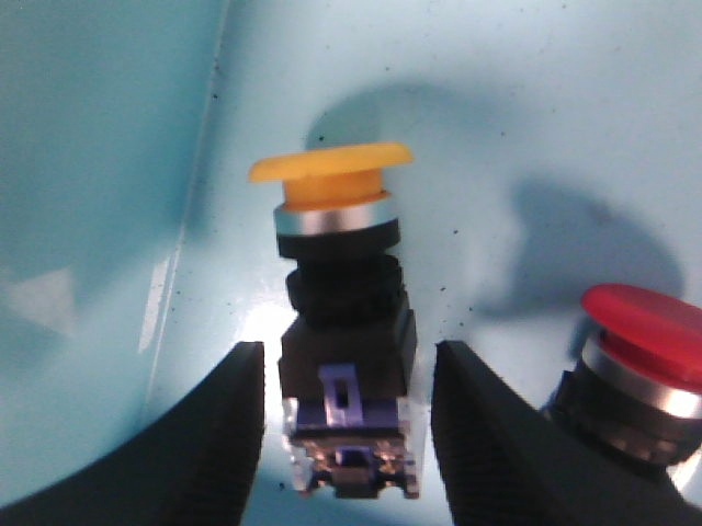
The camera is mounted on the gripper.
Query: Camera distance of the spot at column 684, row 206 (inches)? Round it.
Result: Around 6 in.
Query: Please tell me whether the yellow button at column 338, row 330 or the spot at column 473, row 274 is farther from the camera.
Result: It's the spot at column 473, row 274.
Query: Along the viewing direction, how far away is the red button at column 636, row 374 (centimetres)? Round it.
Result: 11 cm from the camera.
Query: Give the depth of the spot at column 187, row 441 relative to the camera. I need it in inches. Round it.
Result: Depth: 3 in.
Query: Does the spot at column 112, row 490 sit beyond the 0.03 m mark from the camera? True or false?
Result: true
